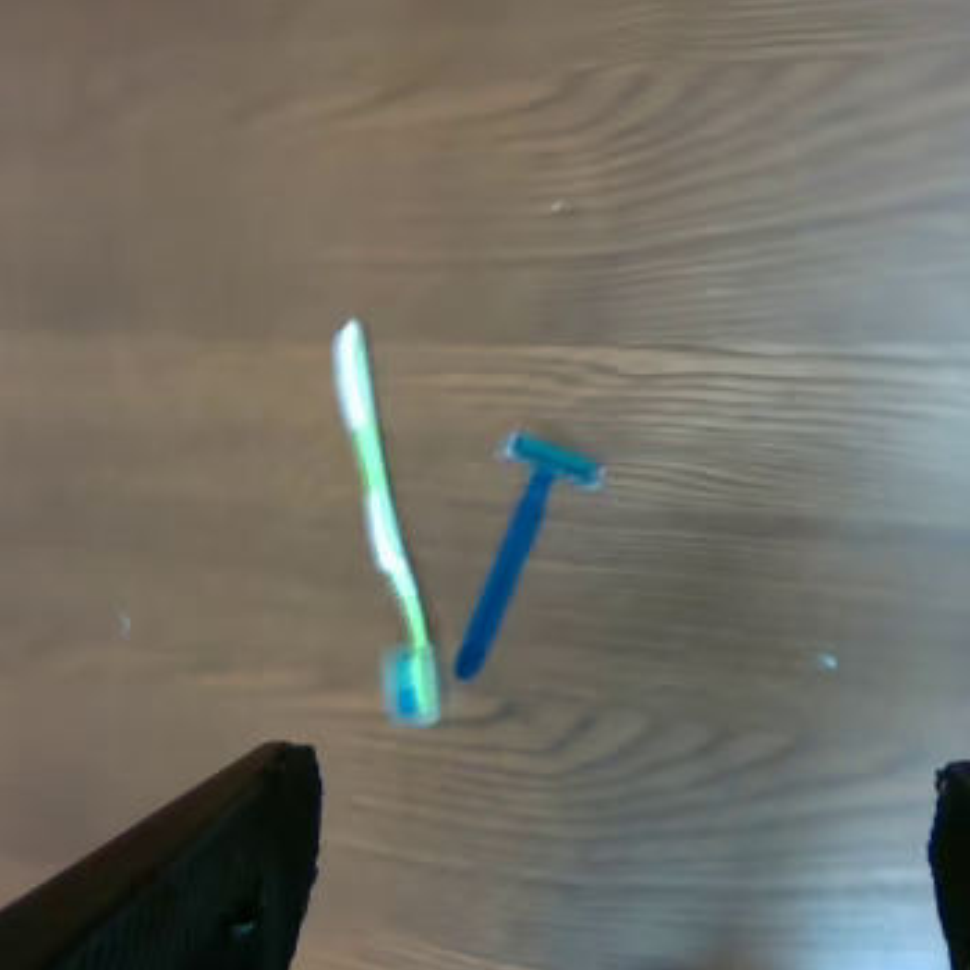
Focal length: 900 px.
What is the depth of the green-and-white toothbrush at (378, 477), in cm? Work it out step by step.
Real span ≈ 19.2 cm
Endpoints: (353, 319), (417, 724)
Span in pixels = √((417 - 353)² + (724 - 319)²) = 410 px
Distance = focal length × real span / span in pixels = 900 × 19.2 / 410 = 42.1 cm
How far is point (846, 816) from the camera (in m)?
0.37
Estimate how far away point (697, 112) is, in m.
0.39
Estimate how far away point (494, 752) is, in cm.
40.9
